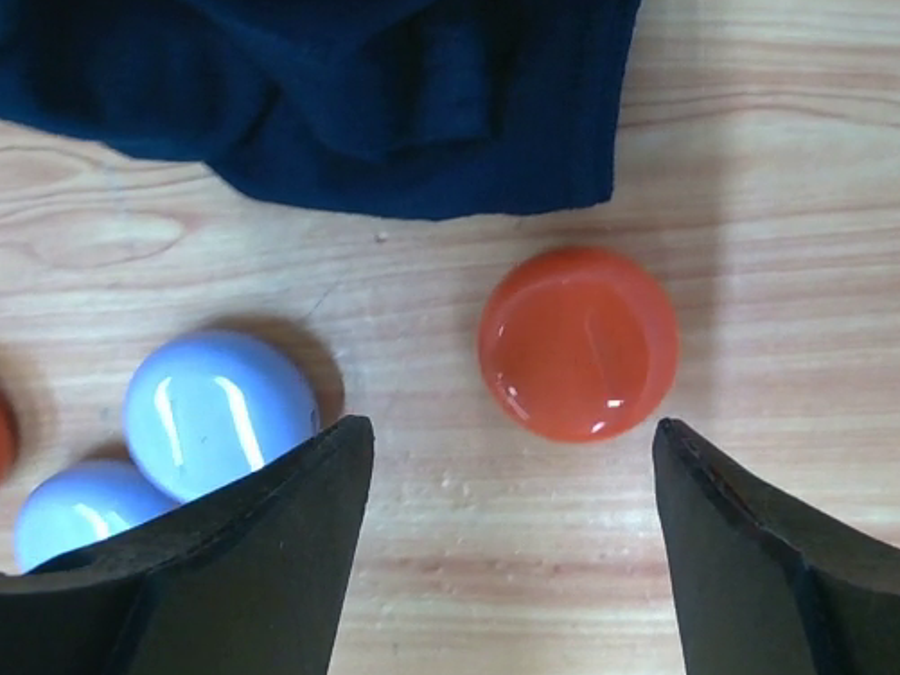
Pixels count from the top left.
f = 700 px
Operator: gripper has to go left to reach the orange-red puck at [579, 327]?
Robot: No.
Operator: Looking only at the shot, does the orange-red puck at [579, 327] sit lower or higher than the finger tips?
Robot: Higher.
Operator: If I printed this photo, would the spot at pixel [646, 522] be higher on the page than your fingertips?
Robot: No.
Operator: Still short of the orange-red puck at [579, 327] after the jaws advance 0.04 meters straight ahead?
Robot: No.
